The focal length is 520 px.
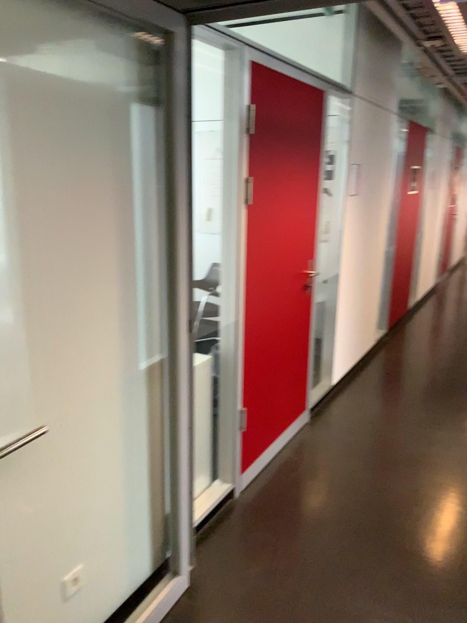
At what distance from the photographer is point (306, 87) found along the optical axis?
2771 mm

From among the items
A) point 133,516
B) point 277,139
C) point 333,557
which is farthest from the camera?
point 277,139

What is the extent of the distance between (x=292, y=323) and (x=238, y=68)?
1570 mm

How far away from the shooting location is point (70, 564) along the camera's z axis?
1670 mm

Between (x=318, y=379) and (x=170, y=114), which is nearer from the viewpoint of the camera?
(x=170, y=114)

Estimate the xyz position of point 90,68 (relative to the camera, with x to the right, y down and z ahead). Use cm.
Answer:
(-40, -67, 147)

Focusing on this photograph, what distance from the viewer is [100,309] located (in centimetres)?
164

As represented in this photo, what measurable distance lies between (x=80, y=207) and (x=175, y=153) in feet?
1.54

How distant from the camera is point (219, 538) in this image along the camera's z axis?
2385 millimetres

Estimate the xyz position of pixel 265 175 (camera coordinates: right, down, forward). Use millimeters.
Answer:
(157, -623, 2500)

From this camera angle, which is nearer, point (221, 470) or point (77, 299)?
point (77, 299)

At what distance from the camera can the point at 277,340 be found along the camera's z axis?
9.60 ft

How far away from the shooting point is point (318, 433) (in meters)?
3.37

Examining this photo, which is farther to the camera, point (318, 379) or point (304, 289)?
point (318, 379)

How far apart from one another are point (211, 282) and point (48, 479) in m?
0.94

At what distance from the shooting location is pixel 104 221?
1610mm

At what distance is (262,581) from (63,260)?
1549 millimetres

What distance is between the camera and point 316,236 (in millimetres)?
3533

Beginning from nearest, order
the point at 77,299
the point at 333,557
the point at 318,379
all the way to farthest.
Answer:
the point at 77,299 < the point at 333,557 < the point at 318,379

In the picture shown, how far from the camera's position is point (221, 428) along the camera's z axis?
254cm

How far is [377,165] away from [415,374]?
1812 mm

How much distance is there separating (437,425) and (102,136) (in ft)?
9.51

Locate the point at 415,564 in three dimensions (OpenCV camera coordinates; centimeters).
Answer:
(79, 112, 224)
